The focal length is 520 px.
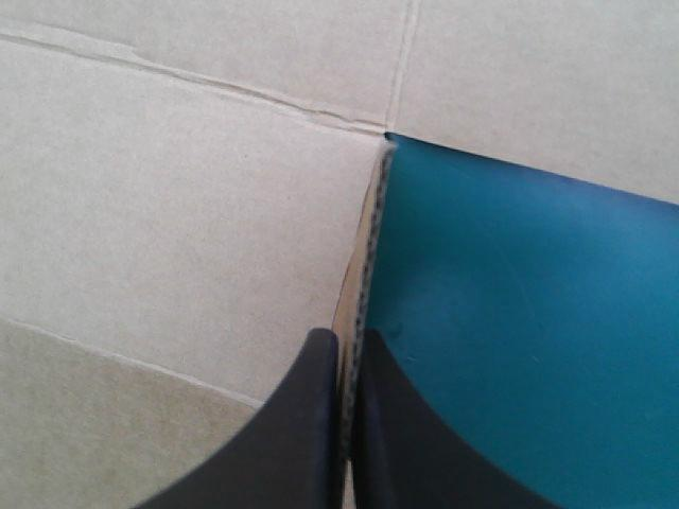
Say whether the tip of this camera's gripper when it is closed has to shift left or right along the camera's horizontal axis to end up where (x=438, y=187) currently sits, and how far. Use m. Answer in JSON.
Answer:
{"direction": "right", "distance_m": 0.030}

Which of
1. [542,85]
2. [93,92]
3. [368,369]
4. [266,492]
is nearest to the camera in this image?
[266,492]

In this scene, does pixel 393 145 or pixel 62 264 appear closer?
pixel 393 145

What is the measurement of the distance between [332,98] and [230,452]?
0.118 m

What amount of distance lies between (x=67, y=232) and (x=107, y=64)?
65 millimetres

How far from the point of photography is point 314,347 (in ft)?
0.354

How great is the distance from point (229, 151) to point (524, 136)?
95 millimetres

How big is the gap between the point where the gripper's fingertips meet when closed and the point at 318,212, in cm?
6.6

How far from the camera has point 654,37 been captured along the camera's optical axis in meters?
0.141

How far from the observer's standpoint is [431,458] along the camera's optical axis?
2.80 inches

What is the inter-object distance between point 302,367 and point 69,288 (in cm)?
14.3

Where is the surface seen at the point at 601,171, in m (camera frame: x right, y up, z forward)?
(0.075, 0.017, 0.152)

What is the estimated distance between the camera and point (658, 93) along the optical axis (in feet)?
0.471

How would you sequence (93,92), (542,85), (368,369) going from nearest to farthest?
(368,369) → (542,85) → (93,92)

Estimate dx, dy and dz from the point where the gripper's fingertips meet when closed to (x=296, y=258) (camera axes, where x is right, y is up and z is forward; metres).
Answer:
(-0.016, 0.022, 0.058)

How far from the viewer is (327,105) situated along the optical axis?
166 millimetres

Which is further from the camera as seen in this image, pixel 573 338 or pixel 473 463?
pixel 573 338

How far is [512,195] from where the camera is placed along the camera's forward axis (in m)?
0.158

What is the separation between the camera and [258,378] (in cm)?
19.3

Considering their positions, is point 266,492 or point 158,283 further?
point 158,283

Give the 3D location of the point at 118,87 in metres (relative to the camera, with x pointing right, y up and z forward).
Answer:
(-0.076, 0.049, 0.183)

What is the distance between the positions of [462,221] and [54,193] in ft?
0.488

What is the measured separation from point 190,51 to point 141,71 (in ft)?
0.066

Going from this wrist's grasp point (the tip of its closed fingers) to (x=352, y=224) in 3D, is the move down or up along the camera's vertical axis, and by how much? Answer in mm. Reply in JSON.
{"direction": "up", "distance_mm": 34}

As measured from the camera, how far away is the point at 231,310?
18.9cm

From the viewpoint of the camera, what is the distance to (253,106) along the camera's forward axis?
172mm

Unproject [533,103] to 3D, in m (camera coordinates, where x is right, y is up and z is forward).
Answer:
(0.056, 0.036, 0.152)
